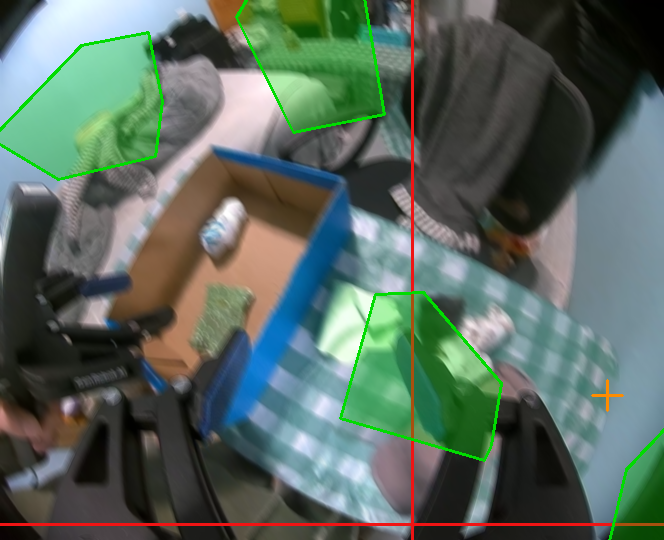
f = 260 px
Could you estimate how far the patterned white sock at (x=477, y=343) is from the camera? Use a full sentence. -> Seen from the camera, the patterned white sock at (x=477, y=343) lies at a depth of 24.6cm.
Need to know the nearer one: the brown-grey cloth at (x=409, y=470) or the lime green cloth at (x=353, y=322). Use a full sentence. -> Of the two, the brown-grey cloth at (x=409, y=470) and the lime green cloth at (x=353, y=322), the one nearest the camera is the brown-grey cloth.
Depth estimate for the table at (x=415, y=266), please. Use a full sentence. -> From where the picture was taken, the table at (x=415, y=266) is about 33.0cm away.
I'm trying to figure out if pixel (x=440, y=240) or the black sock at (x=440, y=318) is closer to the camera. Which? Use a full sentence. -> Depth-wise, of pixel (x=440, y=240) and the black sock at (x=440, y=318), the nearer is the black sock at (x=440, y=318).
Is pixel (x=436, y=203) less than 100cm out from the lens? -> Yes.
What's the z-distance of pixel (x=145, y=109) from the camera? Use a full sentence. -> Relative to the camera, pixel (x=145, y=109) sits at a depth of 77.3cm.
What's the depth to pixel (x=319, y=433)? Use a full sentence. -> The distance from the camera to pixel (x=319, y=433) is 27.7cm.
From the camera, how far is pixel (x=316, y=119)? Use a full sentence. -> Looking through the camera, pixel (x=316, y=119) is about 57.2cm away.
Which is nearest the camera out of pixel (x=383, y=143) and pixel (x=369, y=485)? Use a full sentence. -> Looking at pixel (x=383, y=143) and pixel (x=369, y=485), the camera sits closer to pixel (x=369, y=485).
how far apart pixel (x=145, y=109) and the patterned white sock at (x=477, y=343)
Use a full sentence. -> A string stretched from pixel (x=145, y=109) to the patterned white sock at (x=477, y=343) would measure 135.5cm.
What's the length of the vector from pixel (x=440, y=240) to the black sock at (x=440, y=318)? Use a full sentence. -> The distance of pixel (x=440, y=240) from the black sock at (x=440, y=318) is about 32.4cm.
